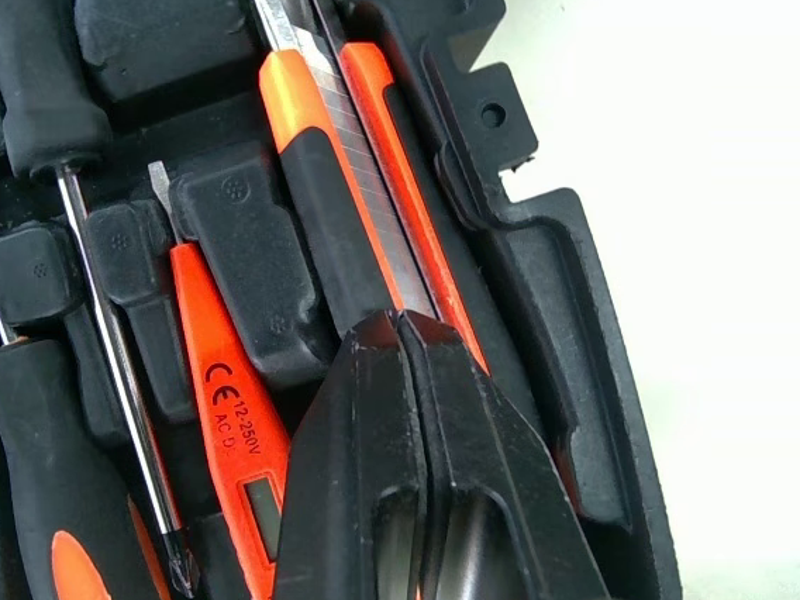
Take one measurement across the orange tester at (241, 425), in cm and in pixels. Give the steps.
True size ≈ 1.5 cm
Edges: (203, 433), (279, 418)
Apparent size = √((279 - 203)² + (433 - 418)²) = 77 px
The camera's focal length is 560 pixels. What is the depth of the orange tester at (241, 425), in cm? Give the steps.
Depth = focal length × true size / apparent size = 560 × 1.5 / 77 = 10.9 cm
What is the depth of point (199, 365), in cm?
10.9
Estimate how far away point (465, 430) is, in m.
0.066
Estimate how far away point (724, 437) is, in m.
0.124
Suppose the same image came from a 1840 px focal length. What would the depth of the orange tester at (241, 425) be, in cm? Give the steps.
Depth = focal length × true size / apparent size = 1840 × 1.5 / 77 = 35.8 cm
